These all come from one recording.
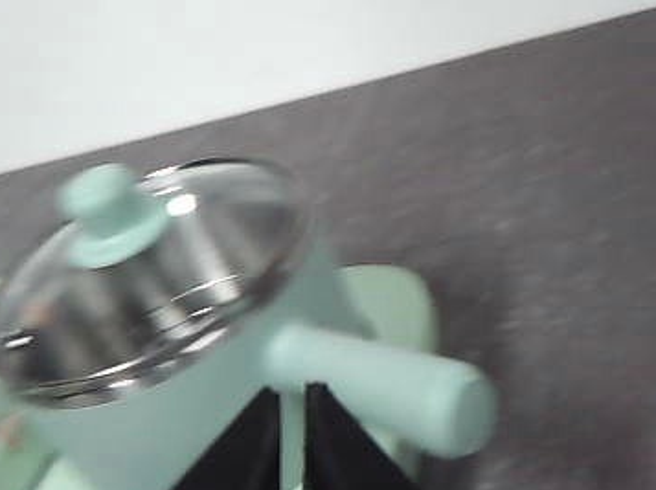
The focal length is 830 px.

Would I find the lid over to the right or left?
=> left
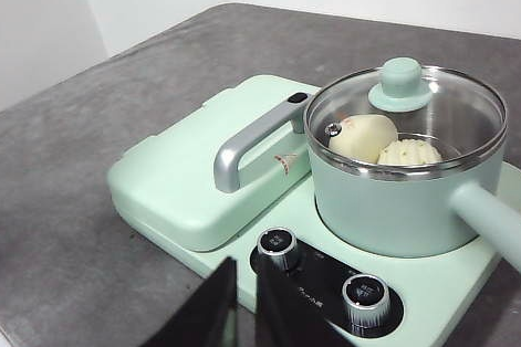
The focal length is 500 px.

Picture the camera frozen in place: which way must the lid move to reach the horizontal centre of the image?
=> left
